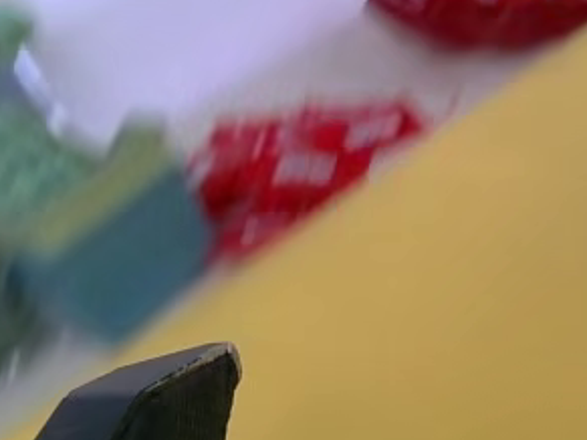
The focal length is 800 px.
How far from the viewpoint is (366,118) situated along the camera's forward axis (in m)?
0.513

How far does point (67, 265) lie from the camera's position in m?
0.404

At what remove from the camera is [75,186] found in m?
0.424

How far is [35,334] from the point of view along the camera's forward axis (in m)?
0.430

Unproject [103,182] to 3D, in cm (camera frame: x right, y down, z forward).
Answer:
(-9.3, -1.8, 42.6)

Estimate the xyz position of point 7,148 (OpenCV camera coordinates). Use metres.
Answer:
(-0.157, -0.038, 0.483)

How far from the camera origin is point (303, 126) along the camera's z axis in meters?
0.522

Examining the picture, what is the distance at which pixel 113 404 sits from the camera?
0.245 ft

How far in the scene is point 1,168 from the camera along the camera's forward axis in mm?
470

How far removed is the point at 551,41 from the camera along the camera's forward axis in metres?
0.525

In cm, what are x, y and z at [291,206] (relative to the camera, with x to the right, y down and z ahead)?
(0.0, -0.7, 45.8)

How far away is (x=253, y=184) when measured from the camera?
48.0 centimetres
